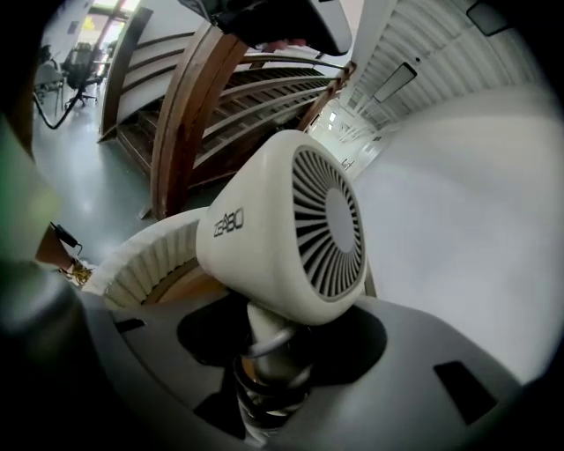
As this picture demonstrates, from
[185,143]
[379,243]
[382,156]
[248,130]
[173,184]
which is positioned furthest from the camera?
[382,156]

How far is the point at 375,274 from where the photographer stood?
669mm

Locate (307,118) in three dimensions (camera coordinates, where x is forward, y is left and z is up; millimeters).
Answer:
(1782, -382, 1659)

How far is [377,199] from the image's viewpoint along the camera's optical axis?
1.122 meters

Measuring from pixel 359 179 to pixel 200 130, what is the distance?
6.742ft

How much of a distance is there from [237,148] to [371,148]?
2.420m

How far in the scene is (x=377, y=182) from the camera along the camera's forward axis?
50.42 inches

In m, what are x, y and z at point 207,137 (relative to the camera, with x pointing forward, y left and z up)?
(0.565, 0.394, 0.440)

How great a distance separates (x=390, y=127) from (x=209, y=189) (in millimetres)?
3103

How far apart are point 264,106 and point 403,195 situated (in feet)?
3.912

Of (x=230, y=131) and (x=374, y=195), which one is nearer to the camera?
(x=230, y=131)

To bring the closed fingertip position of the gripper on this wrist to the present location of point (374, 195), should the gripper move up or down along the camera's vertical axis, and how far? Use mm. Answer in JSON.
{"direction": "up", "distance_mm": 332}

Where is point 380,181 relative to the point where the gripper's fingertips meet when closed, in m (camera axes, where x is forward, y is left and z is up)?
(1.147, -1.073, 0.517)

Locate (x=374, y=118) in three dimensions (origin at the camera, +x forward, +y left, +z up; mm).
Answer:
(2153, -1991, 2311)

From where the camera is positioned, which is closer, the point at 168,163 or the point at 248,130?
the point at 168,163

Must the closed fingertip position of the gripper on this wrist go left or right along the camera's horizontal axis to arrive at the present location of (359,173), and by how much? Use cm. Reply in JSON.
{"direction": "right", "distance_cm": 124.2}

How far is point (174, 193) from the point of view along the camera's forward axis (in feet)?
1.829

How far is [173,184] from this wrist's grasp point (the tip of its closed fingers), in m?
0.696

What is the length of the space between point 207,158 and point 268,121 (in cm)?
72.0

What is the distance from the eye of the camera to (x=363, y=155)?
225.4 cm

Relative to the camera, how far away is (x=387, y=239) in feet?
2.460

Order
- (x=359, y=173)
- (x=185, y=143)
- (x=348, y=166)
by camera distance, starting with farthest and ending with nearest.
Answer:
1. (x=348, y=166)
2. (x=359, y=173)
3. (x=185, y=143)

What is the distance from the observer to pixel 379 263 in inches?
27.24

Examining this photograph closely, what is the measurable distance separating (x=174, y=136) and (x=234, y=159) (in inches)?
35.22

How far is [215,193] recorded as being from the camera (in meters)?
1.161

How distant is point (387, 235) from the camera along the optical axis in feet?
2.522
